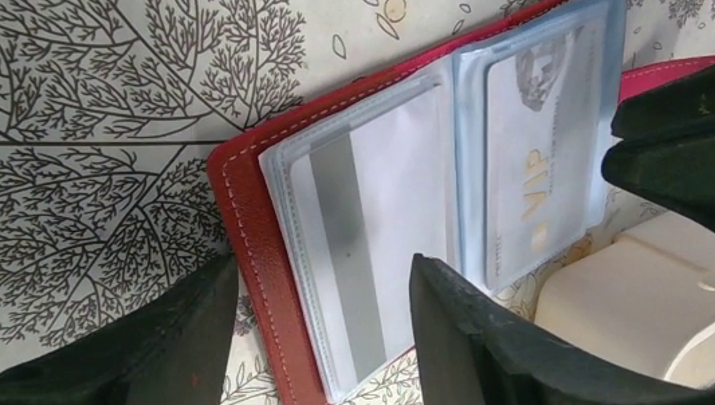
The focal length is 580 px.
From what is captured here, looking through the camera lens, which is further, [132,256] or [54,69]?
[132,256]

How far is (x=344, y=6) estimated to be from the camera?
0.141 m

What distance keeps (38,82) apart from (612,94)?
7.18 inches

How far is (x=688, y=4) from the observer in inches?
9.31

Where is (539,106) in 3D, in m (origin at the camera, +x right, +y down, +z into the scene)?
(0.058, -0.030, 0.184)

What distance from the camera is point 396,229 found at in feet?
0.551

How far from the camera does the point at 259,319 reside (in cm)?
15.4

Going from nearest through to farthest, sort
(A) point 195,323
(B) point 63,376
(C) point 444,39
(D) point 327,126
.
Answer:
1. (B) point 63,376
2. (A) point 195,323
3. (D) point 327,126
4. (C) point 444,39

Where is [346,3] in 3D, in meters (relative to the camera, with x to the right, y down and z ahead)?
(-0.003, -0.049, 0.141)

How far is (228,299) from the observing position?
0.129 meters

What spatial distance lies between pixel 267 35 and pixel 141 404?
3.47 inches

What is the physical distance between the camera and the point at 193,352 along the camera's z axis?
0.317 ft

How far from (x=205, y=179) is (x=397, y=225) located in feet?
0.191

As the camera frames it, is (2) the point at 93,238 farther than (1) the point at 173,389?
Yes

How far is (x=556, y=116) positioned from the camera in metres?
0.191

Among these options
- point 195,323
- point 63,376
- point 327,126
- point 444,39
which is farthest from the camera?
point 444,39

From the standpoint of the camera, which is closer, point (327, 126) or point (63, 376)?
point (63, 376)

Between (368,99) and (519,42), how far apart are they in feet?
0.171

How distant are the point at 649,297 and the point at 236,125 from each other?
18.1 centimetres

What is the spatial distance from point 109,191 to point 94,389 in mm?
70

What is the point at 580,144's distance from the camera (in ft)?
0.676

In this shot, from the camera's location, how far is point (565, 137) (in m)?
0.199

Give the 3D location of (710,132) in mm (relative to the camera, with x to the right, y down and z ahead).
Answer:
(97, -19, 162)
